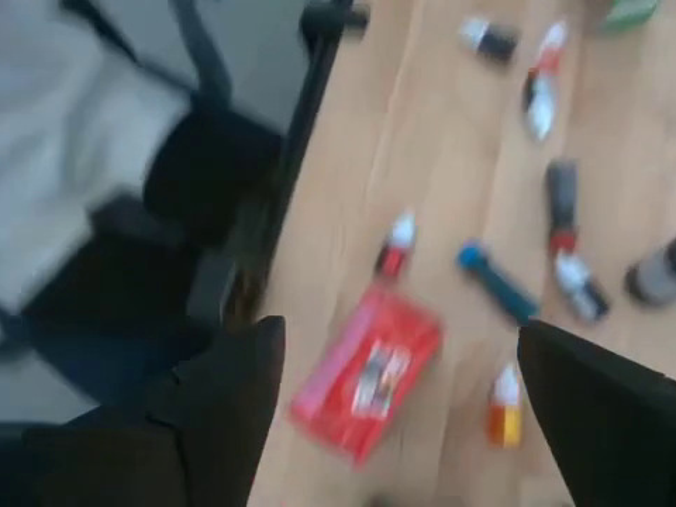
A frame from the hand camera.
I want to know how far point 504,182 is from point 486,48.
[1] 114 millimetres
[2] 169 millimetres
1
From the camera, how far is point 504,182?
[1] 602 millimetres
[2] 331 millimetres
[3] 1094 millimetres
2
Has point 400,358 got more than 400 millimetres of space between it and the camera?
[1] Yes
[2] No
2
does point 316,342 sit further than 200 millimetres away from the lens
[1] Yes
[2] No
1
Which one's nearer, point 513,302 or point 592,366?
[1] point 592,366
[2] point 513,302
1
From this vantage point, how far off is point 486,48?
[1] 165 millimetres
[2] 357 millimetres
2
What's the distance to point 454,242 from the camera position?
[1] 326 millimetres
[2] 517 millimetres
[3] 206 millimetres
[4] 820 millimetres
1
